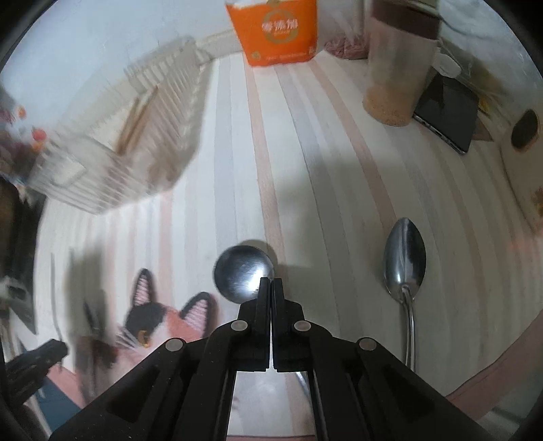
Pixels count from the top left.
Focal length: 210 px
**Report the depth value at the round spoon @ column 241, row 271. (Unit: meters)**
0.136 m.

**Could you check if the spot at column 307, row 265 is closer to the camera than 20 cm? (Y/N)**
Y.

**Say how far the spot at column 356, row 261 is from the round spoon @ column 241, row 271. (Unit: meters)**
0.078 m.

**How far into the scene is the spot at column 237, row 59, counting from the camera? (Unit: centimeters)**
24.2 cm.

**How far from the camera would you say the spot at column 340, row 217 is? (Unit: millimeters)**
146 mm.

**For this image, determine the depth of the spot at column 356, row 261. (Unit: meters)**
0.135 m.

